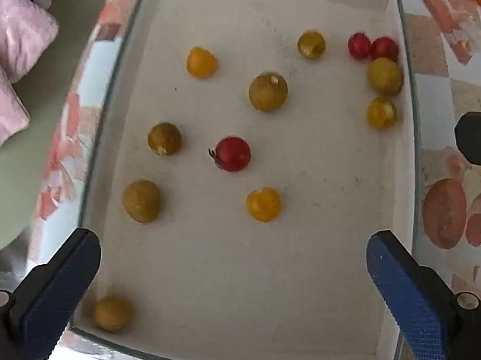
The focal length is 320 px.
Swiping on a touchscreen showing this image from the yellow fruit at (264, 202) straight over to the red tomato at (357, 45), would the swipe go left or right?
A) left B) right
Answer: B
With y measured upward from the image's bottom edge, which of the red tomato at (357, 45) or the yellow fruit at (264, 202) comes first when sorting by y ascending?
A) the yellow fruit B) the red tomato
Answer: A
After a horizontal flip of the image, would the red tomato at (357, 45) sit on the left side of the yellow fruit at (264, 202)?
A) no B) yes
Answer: B
